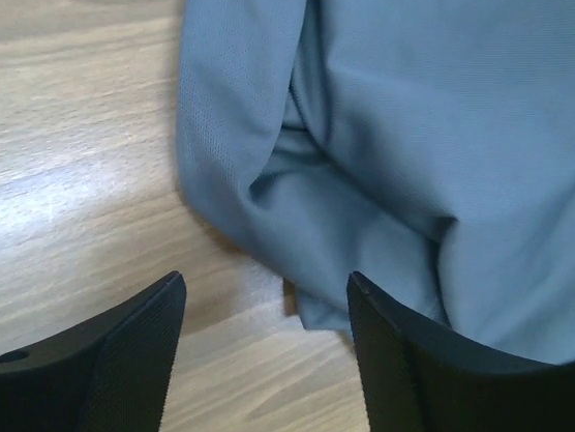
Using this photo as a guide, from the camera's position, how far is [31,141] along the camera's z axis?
0.562ft

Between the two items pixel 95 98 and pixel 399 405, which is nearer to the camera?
pixel 399 405

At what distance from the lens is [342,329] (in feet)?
0.730

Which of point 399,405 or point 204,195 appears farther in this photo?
point 204,195

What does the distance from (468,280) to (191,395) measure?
144 mm

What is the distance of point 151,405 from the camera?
0.110 meters

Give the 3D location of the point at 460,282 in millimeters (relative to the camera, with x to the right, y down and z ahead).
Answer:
(79, 30, 185)

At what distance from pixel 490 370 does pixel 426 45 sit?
17.4 centimetres

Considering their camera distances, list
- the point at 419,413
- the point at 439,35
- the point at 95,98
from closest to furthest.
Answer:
1. the point at 419,413
2. the point at 95,98
3. the point at 439,35

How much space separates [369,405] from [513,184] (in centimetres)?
13.7

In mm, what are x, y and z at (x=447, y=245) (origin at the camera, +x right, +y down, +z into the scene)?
(73, 13, 186)

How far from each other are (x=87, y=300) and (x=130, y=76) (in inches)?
4.08

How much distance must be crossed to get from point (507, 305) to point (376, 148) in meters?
0.100

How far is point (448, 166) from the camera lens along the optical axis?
0.184 m

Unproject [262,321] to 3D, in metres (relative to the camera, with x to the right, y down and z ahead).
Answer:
(-0.013, 0.054, 0.207)

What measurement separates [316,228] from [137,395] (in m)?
0.110

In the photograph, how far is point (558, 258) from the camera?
0.210m

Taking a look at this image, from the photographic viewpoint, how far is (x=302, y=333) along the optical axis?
215 millimetres

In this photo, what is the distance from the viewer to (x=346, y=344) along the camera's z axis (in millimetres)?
223

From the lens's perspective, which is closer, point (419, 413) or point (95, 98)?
point (419, 413)

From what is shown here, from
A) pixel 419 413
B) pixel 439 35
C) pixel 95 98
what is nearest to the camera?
pixel 419 413

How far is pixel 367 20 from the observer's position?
0.601ft

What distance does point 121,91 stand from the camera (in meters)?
0.183
